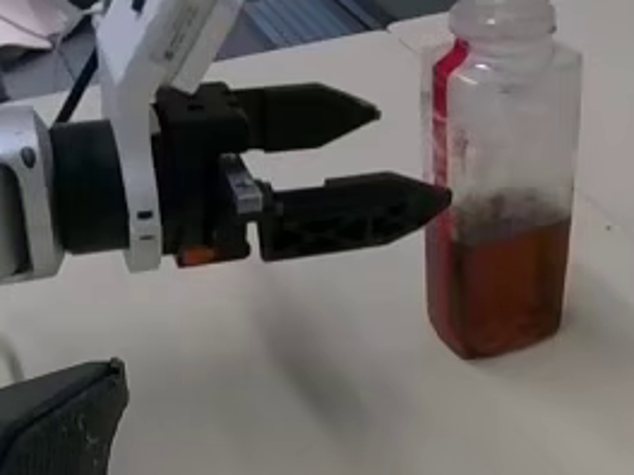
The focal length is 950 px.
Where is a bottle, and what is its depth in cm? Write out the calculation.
Location: (500, 87)
Endpoints: (428, 164), (575, 164)
Span in the image = 575 − 428 = 147 px
True span ≈ 5.7 cm
Distance = focal length × true span / span in the image = 950 × 5.7 / 147 = 36.8 cm
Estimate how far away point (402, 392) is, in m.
0.398
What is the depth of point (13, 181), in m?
0.312
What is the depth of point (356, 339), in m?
0.429
